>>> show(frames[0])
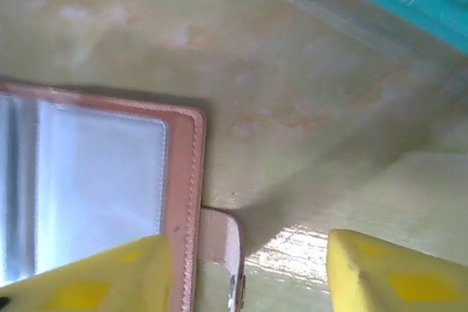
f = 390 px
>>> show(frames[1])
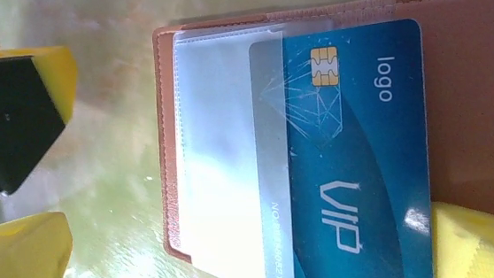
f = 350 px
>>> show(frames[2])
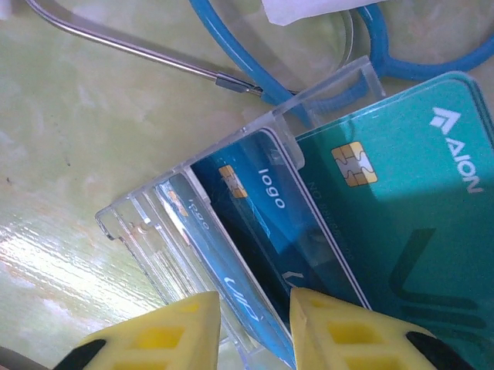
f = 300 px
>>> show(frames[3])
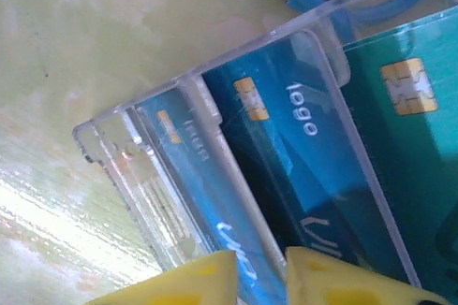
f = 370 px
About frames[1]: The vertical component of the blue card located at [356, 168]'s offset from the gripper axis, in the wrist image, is 1.3 centimeters up.
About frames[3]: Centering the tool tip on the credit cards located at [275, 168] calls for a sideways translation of 0.3 centimeters to the right.
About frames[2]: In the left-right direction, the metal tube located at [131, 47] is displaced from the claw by 6.0 centimeters to the left.
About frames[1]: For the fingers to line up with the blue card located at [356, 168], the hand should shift 3.2 centimeters to the right.
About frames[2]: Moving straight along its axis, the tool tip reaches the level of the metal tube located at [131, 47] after 9.2 centimeters.
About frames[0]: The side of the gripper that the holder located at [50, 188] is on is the left.
